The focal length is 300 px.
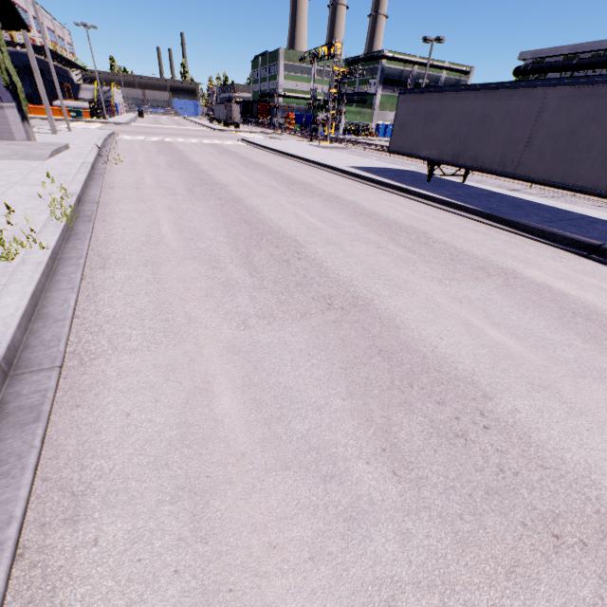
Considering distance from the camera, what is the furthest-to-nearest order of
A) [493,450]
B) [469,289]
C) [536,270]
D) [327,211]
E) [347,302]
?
[327,211], [536,270], [469,289], [347,302], [493,450]

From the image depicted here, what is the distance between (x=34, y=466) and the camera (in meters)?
2.26

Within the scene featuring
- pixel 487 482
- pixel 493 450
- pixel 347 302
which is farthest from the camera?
pixel 347 302

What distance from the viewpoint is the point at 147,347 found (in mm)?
3529

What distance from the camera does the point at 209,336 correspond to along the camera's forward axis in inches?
149

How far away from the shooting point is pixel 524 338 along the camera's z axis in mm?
4273

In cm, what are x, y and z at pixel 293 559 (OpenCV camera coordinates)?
(-6, 163, 194)

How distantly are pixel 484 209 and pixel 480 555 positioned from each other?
1054cm

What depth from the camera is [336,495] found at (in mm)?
2285

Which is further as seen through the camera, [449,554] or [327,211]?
[327,211]

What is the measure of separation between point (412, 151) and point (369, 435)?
51.2 ft

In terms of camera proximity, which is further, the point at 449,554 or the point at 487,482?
the point at 487,482

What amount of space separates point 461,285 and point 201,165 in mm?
14374

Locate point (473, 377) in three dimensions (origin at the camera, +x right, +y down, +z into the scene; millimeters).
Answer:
(1970, 850, 3512)

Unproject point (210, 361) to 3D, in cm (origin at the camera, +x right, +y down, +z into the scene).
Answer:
(-105, 65, 341)

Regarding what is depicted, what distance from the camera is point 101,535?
1970mm

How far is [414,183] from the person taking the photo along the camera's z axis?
1384 cm

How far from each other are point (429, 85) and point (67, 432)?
86.0 m

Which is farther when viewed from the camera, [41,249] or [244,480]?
[41,249]

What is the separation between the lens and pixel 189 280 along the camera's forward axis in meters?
4.99

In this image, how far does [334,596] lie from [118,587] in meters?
1.26

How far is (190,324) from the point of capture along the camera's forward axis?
13.0 ft

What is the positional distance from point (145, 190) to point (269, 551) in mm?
10943
